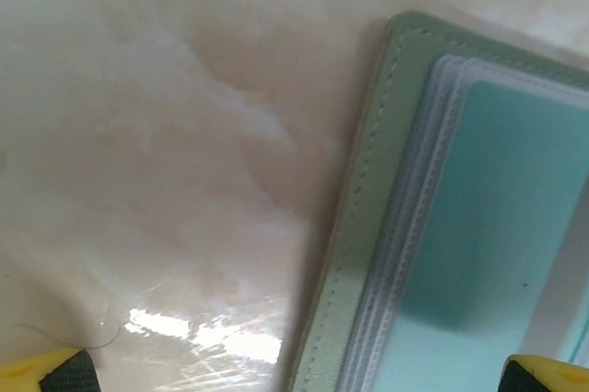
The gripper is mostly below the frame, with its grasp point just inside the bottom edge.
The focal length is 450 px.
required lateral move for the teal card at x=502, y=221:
Right
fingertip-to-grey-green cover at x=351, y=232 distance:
34 mm
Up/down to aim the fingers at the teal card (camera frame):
Up
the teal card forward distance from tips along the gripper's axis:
22 mm
